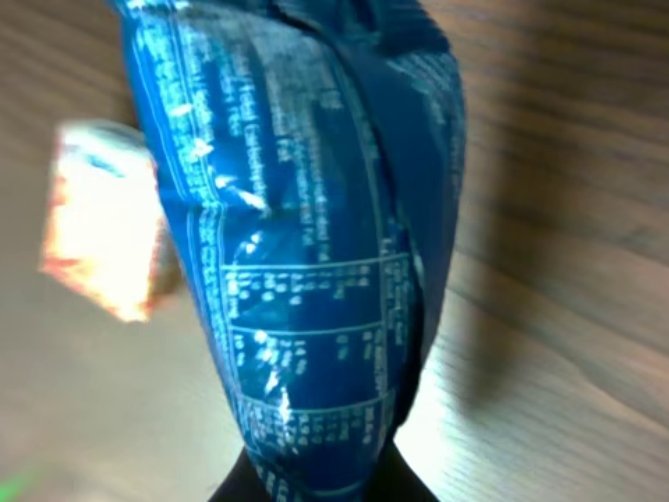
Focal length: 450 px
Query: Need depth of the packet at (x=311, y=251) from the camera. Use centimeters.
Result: 5.7 centimeters
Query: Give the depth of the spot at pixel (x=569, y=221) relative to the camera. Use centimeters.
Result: 14.5 centimeters
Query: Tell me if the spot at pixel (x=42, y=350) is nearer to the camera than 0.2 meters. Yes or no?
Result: no
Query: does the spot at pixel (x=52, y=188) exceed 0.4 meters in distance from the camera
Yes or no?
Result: no
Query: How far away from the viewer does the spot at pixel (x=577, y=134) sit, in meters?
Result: 0.139 meters
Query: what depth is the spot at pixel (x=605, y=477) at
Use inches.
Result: 6.3 inches
